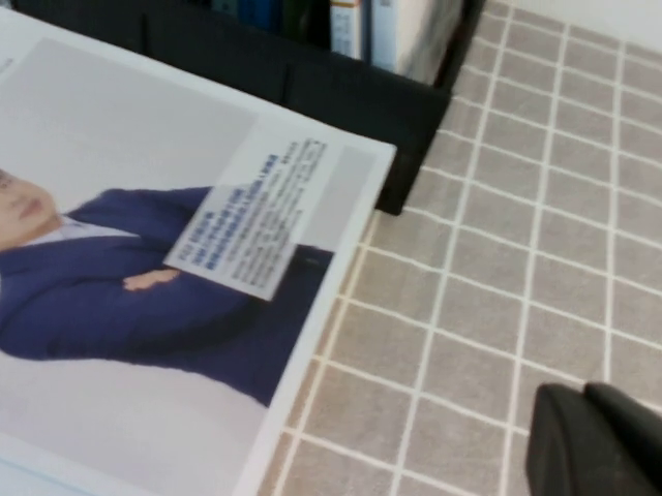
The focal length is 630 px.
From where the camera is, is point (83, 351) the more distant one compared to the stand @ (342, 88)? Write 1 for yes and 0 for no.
0
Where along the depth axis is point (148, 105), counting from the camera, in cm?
Approx. 32.4 cm.
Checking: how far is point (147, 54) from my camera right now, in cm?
Approx. 34.5 cm.
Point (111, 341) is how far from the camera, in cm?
Approx. 25.2 cm.
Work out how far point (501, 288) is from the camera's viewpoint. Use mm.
Approx. 363 mm.
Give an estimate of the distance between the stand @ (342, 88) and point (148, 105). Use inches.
Approx. 3.9 in.
